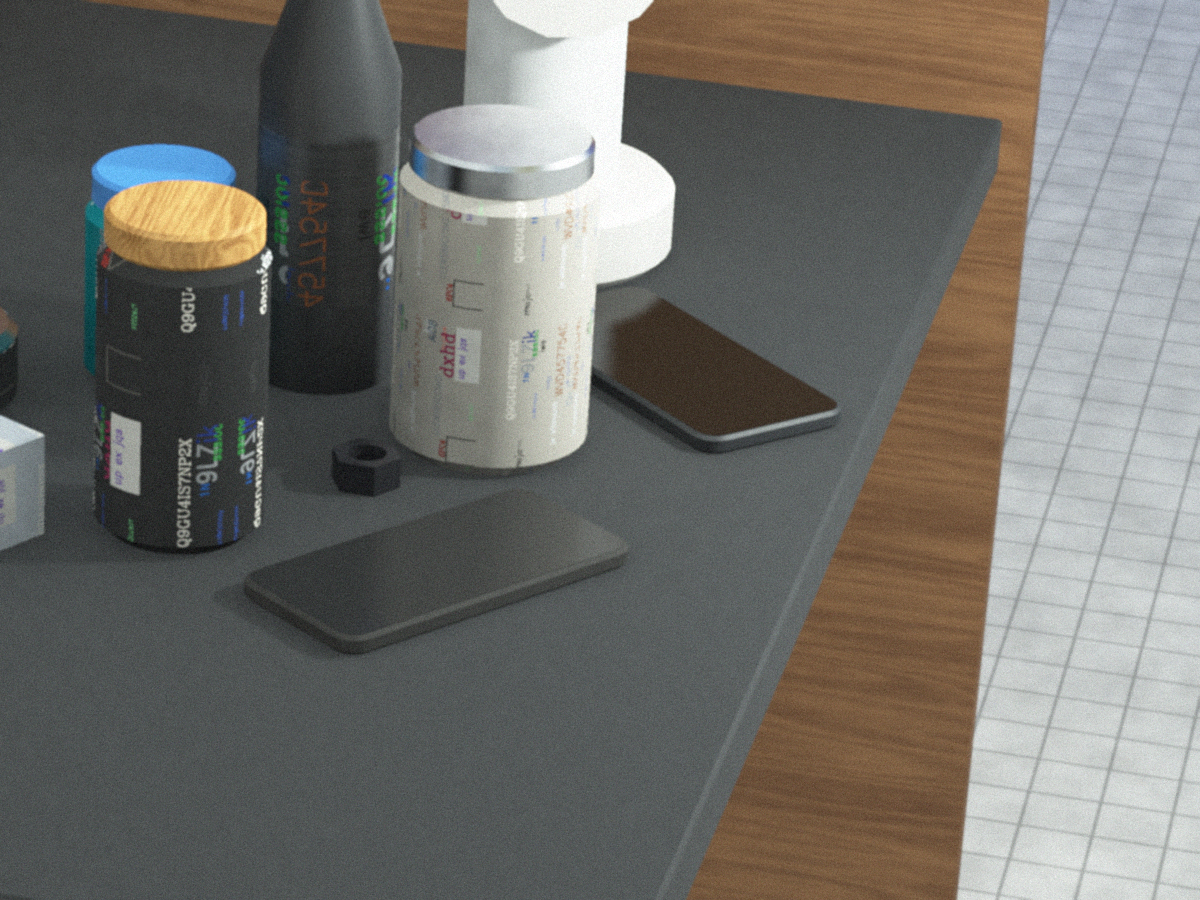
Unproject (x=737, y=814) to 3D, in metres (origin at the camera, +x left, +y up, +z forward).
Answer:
(-0.078, -0.207, 2.565)

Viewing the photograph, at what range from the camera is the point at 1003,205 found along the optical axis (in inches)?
93.92

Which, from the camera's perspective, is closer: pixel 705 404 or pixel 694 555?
pixel 694 555

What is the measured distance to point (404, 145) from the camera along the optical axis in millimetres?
2220

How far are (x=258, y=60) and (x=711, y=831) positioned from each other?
2.563ft

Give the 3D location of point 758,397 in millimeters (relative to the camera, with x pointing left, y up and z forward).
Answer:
(-68, 23, 1939)

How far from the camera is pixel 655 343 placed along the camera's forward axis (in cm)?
198.8

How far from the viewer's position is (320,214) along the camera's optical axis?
1.901m

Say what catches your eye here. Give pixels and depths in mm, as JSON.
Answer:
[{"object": "nut", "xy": [366, 467], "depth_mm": 1839}, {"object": "jar", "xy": [181, 366], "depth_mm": 1745}]

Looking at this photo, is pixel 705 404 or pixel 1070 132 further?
pixel 1070 132

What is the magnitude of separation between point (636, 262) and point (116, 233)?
389 mm

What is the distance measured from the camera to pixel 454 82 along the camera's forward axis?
7.572 ft

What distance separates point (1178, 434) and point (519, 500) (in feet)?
5.570

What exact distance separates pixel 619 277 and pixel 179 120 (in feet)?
0.945

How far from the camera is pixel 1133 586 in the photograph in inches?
126.27

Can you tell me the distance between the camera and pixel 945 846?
8.345 feet

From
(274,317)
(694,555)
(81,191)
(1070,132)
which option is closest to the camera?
(694,555)

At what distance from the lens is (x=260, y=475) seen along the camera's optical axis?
1.790 metres
